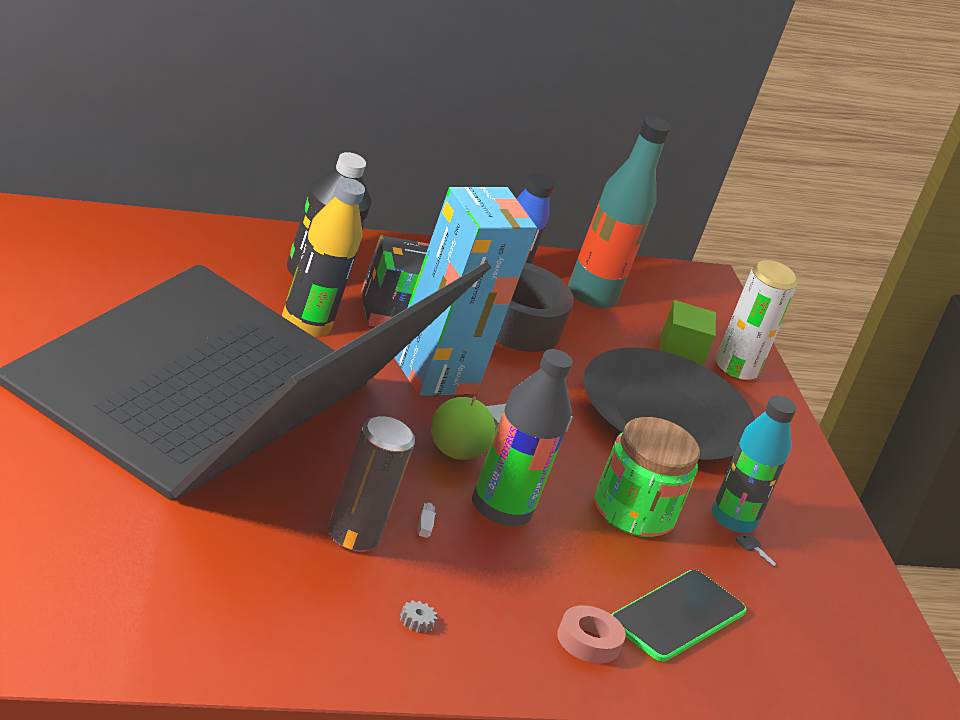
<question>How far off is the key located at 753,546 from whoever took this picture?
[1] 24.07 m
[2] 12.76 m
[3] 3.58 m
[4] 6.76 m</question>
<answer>[3]</answer>
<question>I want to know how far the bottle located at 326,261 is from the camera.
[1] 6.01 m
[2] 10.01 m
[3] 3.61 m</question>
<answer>[3]</answer>
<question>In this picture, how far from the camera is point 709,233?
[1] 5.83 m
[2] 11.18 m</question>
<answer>[1]</answer>
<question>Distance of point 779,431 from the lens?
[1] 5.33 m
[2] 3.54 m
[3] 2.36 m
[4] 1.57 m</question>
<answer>[2]</answer>
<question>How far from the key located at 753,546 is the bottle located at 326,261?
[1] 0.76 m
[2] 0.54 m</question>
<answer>[2]</answer>
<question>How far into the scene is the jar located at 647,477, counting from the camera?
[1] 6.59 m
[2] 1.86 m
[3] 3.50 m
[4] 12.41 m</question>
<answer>[3]</answer>
